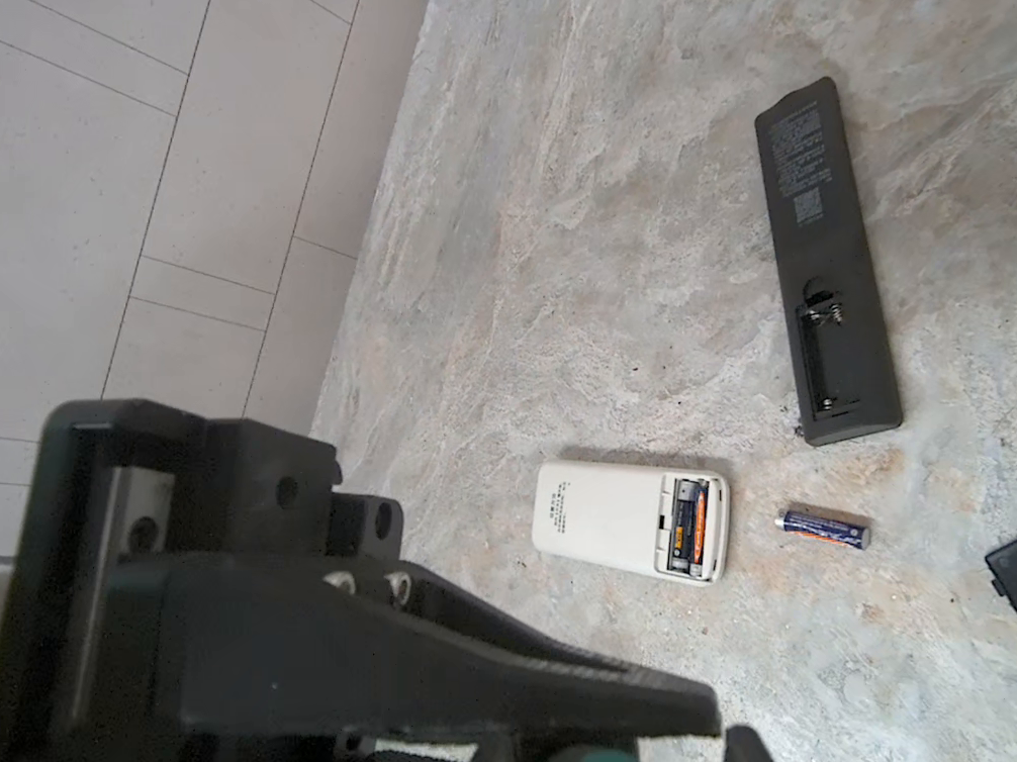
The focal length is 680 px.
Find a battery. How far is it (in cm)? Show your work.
Pixel: (798, 522)
Endpoints: (779, 519), (865, 538)
Size in the image = sqrt((865 - 779)**2 + (538 - 519)**2) = 88 px
Actual size ~ 3.9 cm
Distance from the camera = focal length * actual size / size in the image = 680 * 3.9 / 88 = 30.1 cm
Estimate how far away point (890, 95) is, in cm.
33.7
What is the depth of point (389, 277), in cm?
64.3
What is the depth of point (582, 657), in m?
0.114
